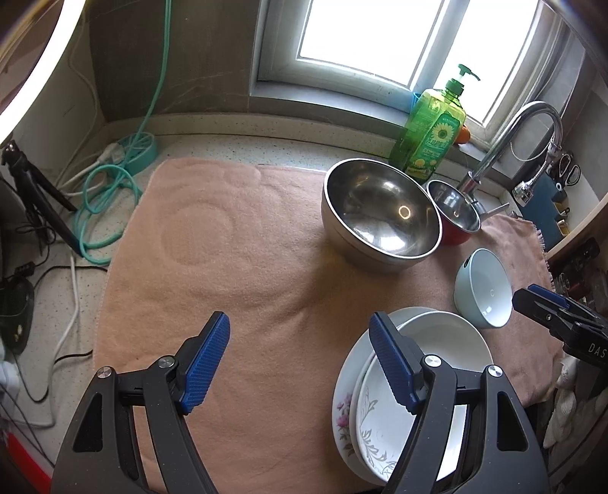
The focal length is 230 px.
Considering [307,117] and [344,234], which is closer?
[344,234]

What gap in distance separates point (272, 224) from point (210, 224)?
0.074 m

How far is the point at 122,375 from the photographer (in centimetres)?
6.3

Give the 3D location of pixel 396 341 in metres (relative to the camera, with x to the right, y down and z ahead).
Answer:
(0.040, 0.037, 0.086)

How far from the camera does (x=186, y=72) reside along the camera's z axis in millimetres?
298

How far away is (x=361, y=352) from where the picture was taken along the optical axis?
0.193 m

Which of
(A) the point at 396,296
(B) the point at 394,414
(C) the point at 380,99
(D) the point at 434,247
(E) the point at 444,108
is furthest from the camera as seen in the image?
(C) the point at 380,99

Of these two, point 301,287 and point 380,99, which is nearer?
point 301,287

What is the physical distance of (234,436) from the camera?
0.520 ft

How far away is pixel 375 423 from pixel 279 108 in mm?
503

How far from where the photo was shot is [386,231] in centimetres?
26.9

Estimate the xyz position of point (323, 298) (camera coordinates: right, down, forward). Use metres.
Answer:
(0.025, 0.048, 0.243)

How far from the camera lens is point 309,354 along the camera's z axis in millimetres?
212

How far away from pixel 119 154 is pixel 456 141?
0.749 m

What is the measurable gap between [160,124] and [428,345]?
1.924 feet

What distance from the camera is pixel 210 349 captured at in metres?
0.088

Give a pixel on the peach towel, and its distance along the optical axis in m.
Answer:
(236,266), 0.242 m

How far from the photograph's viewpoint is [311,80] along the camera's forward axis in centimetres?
42.7
